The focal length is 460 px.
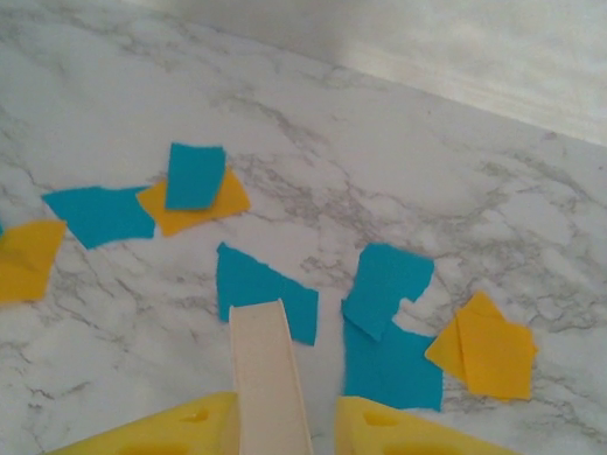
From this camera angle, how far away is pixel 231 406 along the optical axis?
8.2 cm

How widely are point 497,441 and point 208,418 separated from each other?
243mm

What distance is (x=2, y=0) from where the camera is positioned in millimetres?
365

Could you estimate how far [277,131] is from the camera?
35.2cm

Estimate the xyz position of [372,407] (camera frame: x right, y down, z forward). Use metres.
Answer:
(0.013, 0.033, 0.083)

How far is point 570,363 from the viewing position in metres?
0.30

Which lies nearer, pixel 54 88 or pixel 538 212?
pixel 54 88

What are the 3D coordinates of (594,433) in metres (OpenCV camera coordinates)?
(0.175, 0.124, 0.278)

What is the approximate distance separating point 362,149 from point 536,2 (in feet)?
0.51

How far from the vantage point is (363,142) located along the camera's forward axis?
0.36m

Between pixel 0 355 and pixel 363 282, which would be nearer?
pixel 0 355

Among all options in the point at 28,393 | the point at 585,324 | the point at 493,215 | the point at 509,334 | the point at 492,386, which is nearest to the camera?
the point at 28,393

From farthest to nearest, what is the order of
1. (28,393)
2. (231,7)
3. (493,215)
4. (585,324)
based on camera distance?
(231,7) → (493,215) → (585,324) → (28,393)

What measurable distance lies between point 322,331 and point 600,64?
0.973 feet

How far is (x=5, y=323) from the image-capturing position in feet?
0.78

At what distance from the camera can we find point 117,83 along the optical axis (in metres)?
0.34

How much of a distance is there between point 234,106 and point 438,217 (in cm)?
17.6

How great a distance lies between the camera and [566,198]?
14.89 inches

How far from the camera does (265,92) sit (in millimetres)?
371

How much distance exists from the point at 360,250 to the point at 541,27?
21.3 centimetres

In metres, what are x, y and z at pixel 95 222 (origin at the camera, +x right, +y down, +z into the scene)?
(-0.130, -0.003, 0.281)

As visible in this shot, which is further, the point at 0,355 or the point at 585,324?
the point at 585,324

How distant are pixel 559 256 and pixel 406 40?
0.20 m
